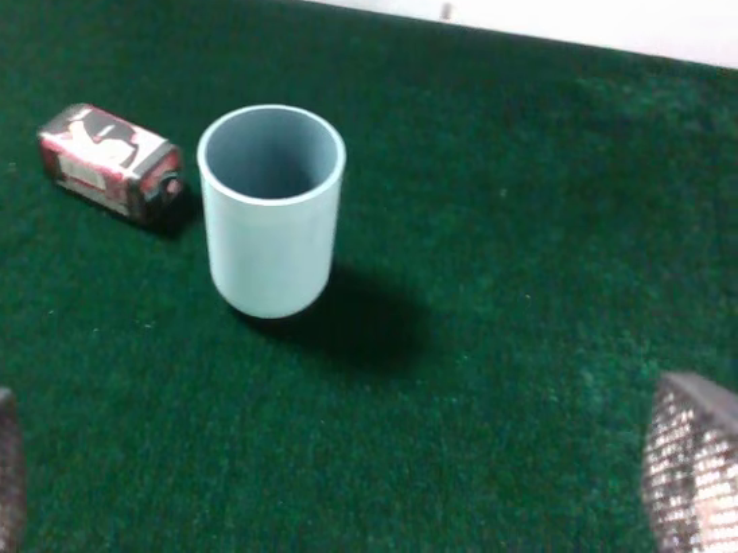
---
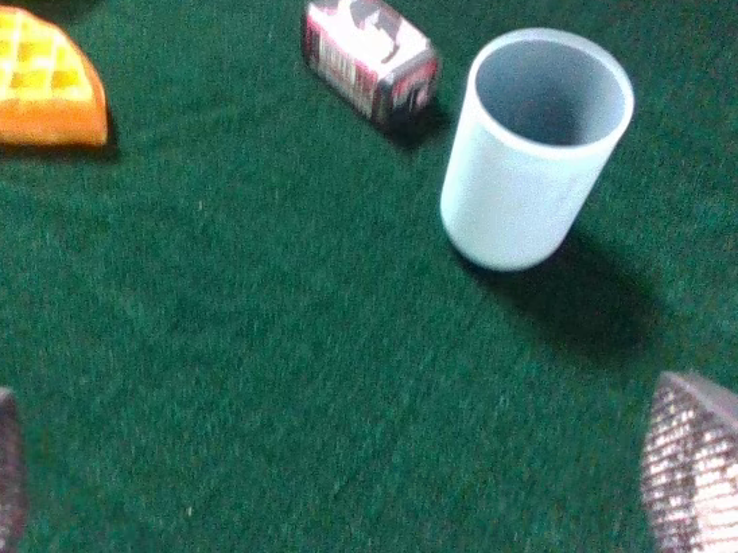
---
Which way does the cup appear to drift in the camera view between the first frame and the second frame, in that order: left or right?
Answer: right
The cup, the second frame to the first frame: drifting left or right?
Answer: left
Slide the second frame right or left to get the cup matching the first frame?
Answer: left
